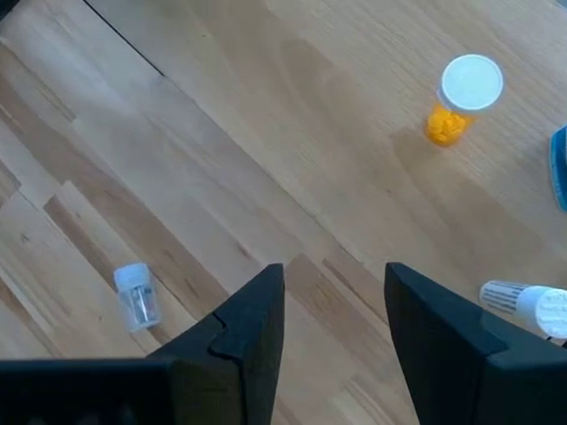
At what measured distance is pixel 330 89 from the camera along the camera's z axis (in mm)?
243

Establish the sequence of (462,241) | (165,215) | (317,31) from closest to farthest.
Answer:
(462,241), (317,31), (165,215)

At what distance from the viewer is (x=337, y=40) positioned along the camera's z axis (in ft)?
0.806

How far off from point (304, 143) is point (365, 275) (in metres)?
0.177

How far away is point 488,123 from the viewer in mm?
221

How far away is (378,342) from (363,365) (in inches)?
1.01

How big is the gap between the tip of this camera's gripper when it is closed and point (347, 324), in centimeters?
27.5

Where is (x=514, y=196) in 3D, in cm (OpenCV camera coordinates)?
(13.4, -0.9, 21.4)

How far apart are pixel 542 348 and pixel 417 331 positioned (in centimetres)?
2.6

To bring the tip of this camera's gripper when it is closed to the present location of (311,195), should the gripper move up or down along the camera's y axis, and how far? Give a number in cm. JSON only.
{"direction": "up", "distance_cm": 2.9}

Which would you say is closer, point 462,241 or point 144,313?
point 462,241

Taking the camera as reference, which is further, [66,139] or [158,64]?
[66,139]

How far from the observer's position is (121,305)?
0.410m

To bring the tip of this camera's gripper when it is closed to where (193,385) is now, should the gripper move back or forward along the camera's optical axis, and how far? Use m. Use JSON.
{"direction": "back", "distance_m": 0.069}

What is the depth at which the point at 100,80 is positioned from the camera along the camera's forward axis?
1.473 ft

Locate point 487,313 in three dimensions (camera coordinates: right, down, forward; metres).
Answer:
(0.039, 0.019, 0.071)

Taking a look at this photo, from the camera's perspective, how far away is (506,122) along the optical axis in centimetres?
22.0

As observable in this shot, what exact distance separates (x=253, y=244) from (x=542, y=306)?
0.283m

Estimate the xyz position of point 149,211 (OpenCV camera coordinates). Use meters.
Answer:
(-0.143, -0.001, 0.417)

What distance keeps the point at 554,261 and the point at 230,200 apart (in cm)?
28.8

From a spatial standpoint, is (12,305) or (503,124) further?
(12,305)

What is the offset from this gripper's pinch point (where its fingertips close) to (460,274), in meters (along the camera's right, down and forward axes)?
(0.086, 0.017, 0.106)

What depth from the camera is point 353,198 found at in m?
0.231

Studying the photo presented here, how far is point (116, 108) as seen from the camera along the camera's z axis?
17.34 inches

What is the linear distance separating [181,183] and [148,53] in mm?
165

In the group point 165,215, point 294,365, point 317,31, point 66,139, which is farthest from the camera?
point 66,139

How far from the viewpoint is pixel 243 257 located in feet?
1.284
